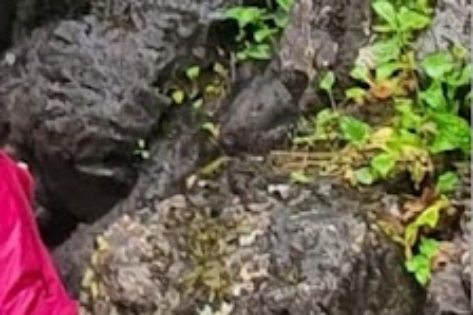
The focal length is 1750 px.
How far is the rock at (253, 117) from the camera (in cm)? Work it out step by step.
Opposite edges: (225, 150), (288, 88)
Actual span ≈ 22.9 cm
Span in the image = sqrt((288 - 225)^2 + (150 - 88)^2) = 88 px
Distance = focal length * actual span / span in the image = 1750 * 22.9 / 88 = 455.4 cm
